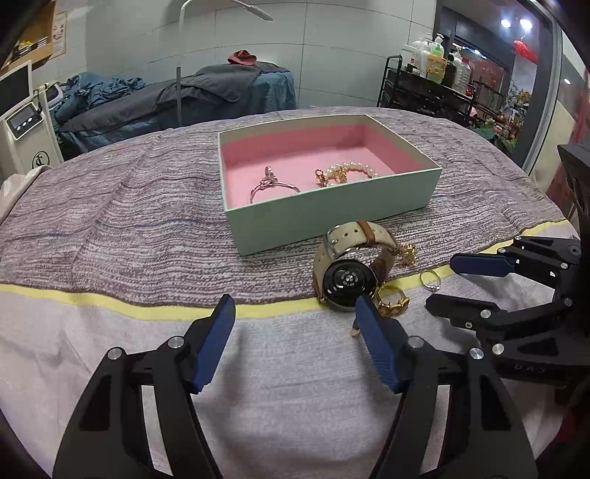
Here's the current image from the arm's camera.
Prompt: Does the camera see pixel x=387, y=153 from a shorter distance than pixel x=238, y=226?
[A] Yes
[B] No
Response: [B]

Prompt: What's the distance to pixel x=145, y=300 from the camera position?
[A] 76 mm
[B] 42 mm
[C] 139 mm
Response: [C]

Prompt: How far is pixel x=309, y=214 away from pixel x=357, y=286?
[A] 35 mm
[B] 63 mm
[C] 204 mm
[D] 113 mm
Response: [B]

